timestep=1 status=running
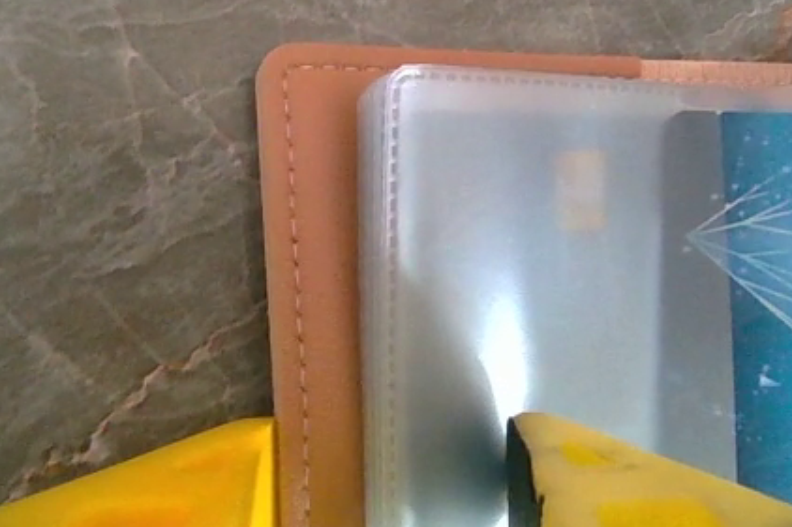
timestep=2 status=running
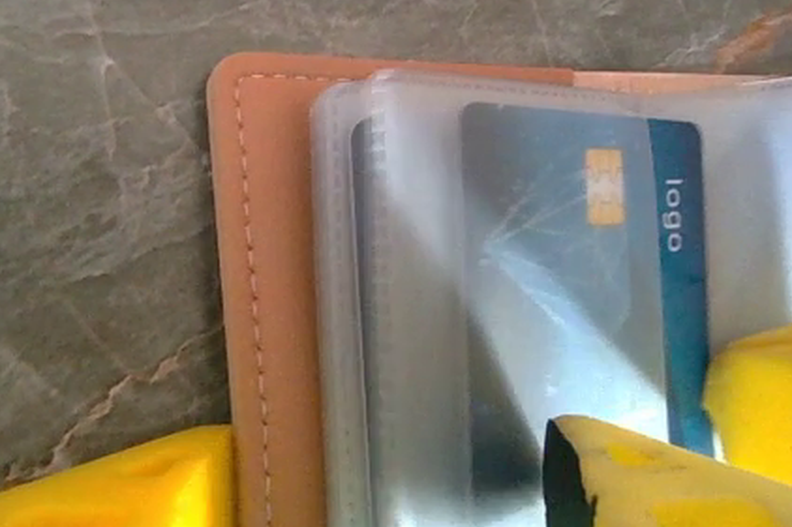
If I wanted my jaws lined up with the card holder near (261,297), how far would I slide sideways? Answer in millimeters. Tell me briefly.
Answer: That's 18 millimetres left.
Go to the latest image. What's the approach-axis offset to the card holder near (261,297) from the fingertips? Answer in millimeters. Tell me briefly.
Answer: 8 millimetres along the approach axis.
